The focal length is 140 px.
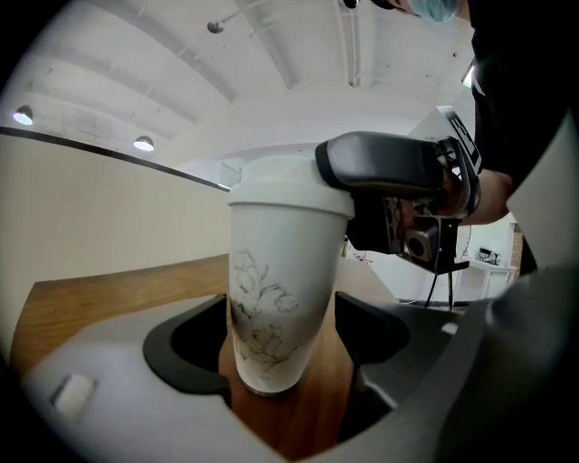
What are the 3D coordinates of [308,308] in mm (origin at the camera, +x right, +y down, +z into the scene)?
(11, 42, 65)

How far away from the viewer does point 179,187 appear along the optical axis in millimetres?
341

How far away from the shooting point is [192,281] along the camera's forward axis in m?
0.275

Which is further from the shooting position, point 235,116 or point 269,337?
point 235,116

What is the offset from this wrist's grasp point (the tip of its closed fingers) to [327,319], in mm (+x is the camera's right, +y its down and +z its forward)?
(66, 109, 103)

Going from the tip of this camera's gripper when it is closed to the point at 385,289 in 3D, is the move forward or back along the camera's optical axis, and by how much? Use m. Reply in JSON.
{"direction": "forward", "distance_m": 0.238}

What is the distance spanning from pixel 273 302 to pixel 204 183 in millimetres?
506

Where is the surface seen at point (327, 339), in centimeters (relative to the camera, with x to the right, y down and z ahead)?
(5.8, 16.1, 16.2)

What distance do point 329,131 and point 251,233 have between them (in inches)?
97.74

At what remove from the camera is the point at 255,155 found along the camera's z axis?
266.1 cm

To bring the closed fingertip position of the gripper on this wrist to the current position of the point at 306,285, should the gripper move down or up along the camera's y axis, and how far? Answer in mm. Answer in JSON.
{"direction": "up", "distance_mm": 26}

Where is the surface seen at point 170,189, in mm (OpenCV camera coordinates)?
(-335, -115, 314)

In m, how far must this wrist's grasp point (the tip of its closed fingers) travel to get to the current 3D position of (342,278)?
0.429

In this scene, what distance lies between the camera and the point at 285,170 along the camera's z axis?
0.208ft

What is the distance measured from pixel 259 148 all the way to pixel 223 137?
115.8 cm

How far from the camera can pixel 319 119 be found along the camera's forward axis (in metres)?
1.897

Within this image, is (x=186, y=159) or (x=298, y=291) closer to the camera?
(x=298, y=291)

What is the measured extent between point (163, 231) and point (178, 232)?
5.2 centimetres

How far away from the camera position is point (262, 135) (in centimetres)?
227.4

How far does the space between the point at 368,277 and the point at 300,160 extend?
0.568 metres

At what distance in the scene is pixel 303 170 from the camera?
6.3 cm

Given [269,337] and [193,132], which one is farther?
[193,132]

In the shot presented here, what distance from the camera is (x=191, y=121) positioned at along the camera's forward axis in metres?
2.774

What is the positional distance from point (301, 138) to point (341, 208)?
8.097ft

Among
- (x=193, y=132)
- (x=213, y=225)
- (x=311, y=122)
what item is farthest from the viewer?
(x=193, y=132)

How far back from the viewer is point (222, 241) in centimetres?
55.7

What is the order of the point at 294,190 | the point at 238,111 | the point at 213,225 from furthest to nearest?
the point at 238,111 > the point at 213,225 > the point at 294,190
